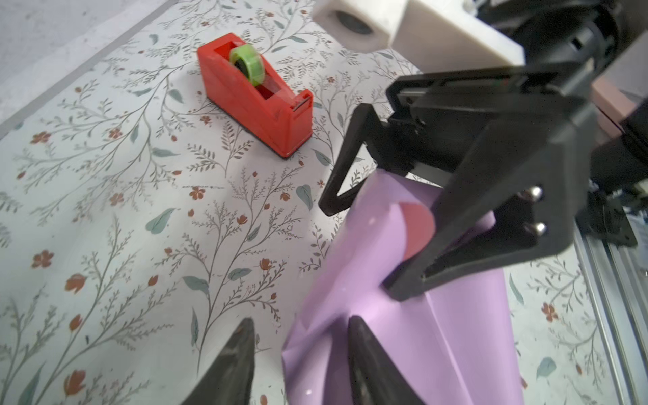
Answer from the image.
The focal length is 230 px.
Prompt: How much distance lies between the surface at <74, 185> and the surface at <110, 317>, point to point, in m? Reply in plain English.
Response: Straight-line distance, the surface at <74, 185> to the surface at <110, 317>: 0.142 m.

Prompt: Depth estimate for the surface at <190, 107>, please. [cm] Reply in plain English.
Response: The camera sees the surface at <190, 107> at a depth of 30.3 cm.

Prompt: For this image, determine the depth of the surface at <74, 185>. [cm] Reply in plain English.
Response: From where the picture was taken, the surface at <74, 185> is about 23.9 cm away.

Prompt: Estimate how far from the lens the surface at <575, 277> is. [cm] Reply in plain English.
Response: The estimated depth of the surface at <575, 277> from the camera is 26.9 cm.

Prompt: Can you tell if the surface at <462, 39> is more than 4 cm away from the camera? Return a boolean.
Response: True

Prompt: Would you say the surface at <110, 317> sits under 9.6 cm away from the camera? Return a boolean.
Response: False

